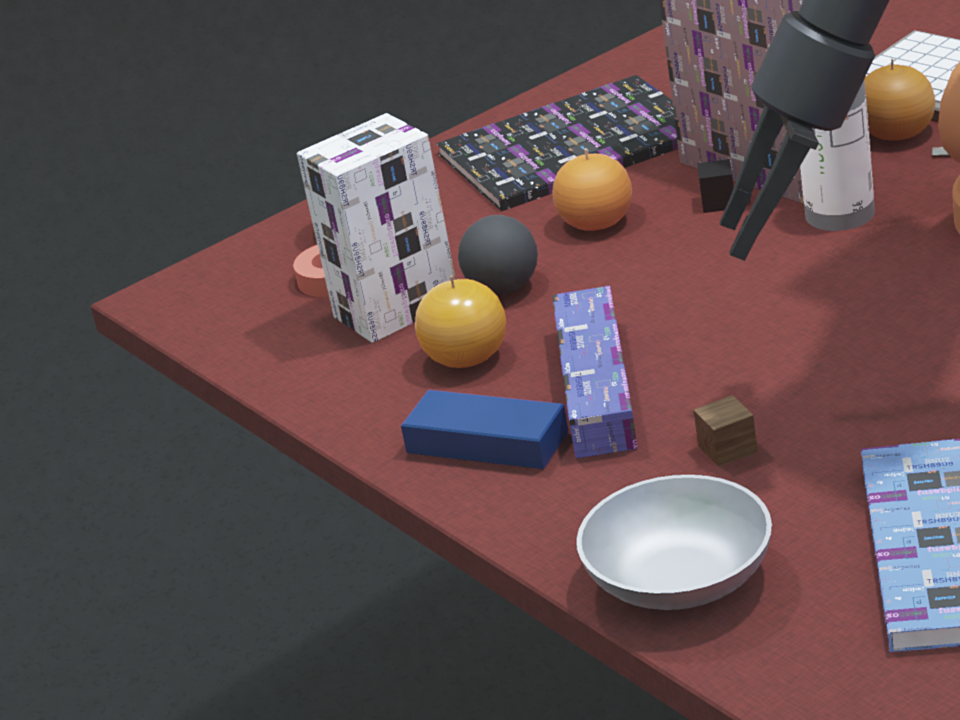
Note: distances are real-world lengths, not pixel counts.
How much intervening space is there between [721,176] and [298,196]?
1765 mm

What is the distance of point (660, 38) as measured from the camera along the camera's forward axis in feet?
7.420

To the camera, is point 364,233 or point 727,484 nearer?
point 727,484

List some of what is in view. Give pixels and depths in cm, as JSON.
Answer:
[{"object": "box", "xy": [594, 373], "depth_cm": 168.4}, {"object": "bowl", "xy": [675, 541], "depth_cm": 154.4}]

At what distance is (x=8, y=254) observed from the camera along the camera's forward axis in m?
3.602

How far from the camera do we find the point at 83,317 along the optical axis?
3384 mm

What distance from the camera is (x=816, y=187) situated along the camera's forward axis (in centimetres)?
186.4

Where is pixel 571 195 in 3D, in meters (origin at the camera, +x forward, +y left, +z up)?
(1.910, -0.078, 0.139)

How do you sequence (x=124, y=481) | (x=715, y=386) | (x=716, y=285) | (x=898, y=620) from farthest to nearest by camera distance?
(x=124, y=481)
(x=716, y=285)
(x=715, y=386)
(x=898, y=620)

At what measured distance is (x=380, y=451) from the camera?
170.5cm

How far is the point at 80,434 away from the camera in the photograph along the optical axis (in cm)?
310.0

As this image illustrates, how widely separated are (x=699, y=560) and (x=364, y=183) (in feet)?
1.467

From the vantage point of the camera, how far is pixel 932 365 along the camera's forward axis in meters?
1.684

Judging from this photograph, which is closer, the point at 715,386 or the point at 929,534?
the point at 929,534

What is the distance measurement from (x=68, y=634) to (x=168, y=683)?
0.181 metres

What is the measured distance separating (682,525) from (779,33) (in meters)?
0.342

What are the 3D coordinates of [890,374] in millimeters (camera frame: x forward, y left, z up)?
(1683, -307, -11)

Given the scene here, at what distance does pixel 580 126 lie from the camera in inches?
82.46
